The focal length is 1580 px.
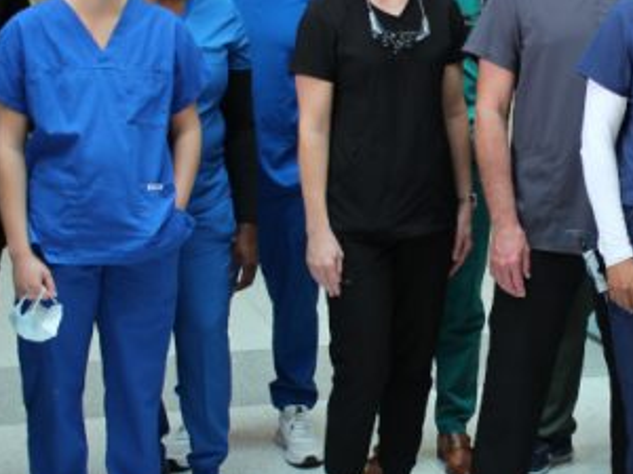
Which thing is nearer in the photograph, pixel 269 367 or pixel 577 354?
pixel 577 354

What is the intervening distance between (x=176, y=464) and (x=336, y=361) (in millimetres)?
842

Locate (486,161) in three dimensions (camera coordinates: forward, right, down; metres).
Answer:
(3.21, 0.35, -0.16)

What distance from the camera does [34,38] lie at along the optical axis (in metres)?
3.13

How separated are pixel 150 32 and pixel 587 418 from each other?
73.7 inches

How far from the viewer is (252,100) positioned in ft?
12.1

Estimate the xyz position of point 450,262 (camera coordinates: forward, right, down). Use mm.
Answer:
(3369, 287, 54)

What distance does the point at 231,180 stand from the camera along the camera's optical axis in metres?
3.62

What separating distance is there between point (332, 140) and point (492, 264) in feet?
1.38

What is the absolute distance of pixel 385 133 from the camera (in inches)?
128

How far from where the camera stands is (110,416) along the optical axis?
11.1 ft

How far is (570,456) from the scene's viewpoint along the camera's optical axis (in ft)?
13.2

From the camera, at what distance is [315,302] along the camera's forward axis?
3.95m

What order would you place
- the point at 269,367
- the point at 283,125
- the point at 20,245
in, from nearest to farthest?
1. the point at 20,245
2. the point at 283,125
3. the point at 269,367

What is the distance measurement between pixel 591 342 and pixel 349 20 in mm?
2374

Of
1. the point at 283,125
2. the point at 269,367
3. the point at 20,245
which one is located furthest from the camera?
the point at 269,367

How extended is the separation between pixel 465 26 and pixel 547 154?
39cm

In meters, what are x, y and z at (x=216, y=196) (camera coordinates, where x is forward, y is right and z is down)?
(3.53, -0.22, -0.09)

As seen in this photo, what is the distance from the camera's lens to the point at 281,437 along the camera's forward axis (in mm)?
4165

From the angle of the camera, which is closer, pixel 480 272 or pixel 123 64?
pixel 123 64

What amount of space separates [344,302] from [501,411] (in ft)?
1.30

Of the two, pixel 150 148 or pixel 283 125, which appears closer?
pixel 150 148

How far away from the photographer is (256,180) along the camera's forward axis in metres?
3.70
